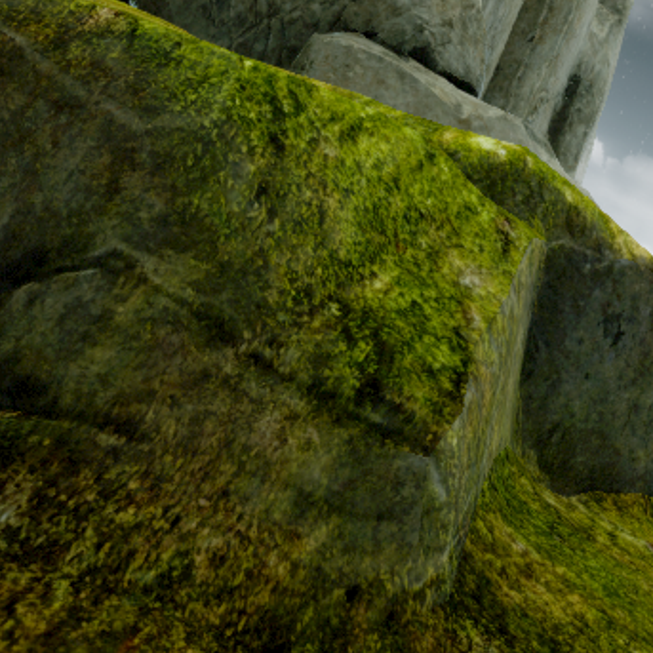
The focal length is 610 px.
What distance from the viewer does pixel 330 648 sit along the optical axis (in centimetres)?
94

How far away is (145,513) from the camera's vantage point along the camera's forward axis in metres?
1.00

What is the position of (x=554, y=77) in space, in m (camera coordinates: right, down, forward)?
(4.71, -5.03, 12.56)

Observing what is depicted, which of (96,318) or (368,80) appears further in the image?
(368,80)

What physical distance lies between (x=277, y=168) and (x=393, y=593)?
0.93m

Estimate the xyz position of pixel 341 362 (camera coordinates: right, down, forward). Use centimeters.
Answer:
(4, 8, 122)

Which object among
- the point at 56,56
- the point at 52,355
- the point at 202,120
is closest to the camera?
the point at 52,355

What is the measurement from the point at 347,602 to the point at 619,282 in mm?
2087

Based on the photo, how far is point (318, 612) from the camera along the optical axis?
97 centimetres

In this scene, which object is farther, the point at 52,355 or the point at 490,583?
the point at 490,583

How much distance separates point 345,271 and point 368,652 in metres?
0.79

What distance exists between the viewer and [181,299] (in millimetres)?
1216

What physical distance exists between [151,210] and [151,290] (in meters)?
0.17

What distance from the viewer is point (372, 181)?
157cm

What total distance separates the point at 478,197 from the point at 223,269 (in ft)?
3.22

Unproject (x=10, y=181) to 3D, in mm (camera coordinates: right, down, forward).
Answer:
(-630, -283, 1397)

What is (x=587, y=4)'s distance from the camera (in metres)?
12.2

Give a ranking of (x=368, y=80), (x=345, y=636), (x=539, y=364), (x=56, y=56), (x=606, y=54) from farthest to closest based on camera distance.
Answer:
(x=606, y=54) > (x=368, y=80) > (x=539, y=364) > (x=56, y=56) > (x=345, y=636)

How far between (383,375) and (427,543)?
337 millimetres

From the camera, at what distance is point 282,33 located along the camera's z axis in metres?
8.15

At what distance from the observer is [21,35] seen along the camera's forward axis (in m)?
1.53

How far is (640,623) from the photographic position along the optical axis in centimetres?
146

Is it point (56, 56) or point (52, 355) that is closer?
point (52, 355)
